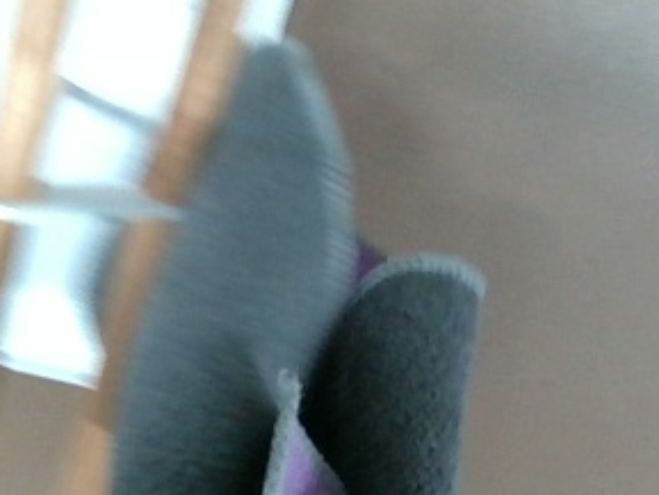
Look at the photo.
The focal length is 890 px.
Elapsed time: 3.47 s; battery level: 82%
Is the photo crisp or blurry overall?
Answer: Blurry
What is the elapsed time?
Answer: 3.47 s
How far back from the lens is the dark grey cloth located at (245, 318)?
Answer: 7.6 in
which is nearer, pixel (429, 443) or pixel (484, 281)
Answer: pixel (429, 443)
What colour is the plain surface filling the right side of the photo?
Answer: Brown
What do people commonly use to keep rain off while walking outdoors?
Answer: An umbrella
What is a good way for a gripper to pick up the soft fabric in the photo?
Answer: Pinch a raised fold or edge
